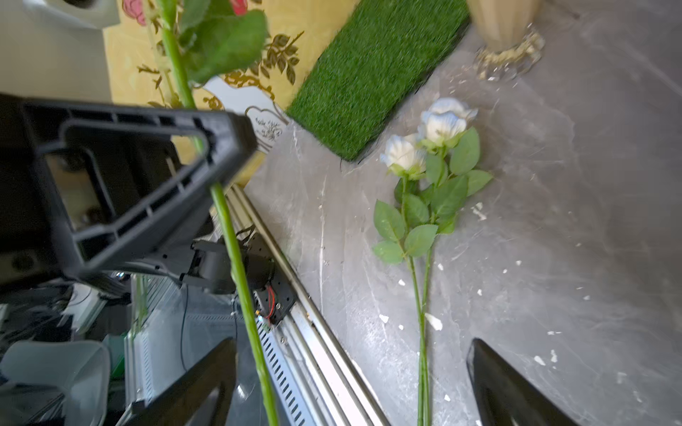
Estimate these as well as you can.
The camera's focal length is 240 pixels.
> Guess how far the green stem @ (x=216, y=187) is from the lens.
10 centimetres
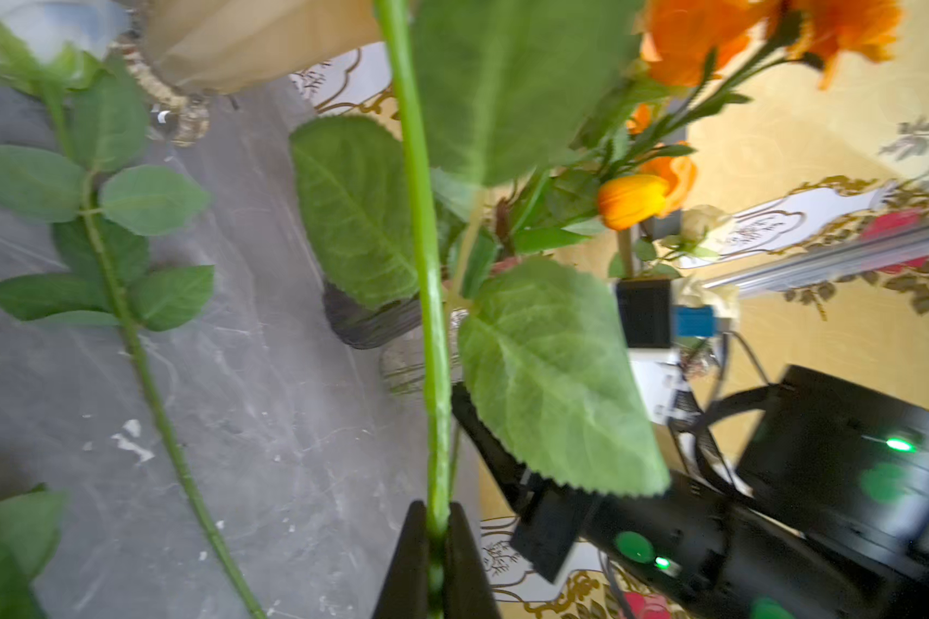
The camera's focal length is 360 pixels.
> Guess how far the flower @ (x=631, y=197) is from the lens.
26 centimetres
